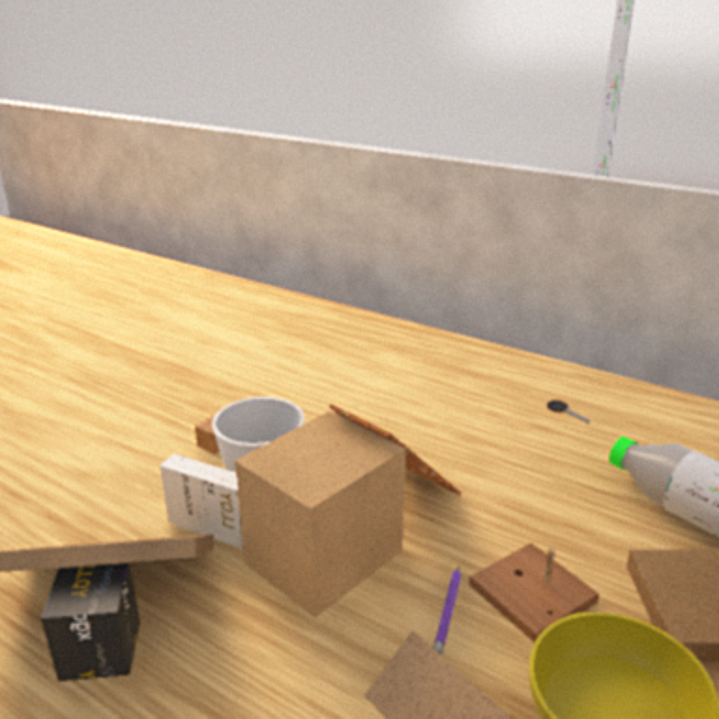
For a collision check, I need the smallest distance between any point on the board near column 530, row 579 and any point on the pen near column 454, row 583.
approximately 0.7 centimetres
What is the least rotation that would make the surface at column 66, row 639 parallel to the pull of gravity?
approximately 0 degrees
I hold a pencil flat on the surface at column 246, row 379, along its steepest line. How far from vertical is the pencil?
approximately 90 degrees
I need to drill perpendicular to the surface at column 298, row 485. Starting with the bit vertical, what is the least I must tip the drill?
approximately 1 degree
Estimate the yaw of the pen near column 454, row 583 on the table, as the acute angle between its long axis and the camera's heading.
approximately 17 degrees
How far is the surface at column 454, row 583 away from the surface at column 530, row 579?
approximately 6.1 centimetres
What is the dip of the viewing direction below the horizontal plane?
approximately 27 degrees
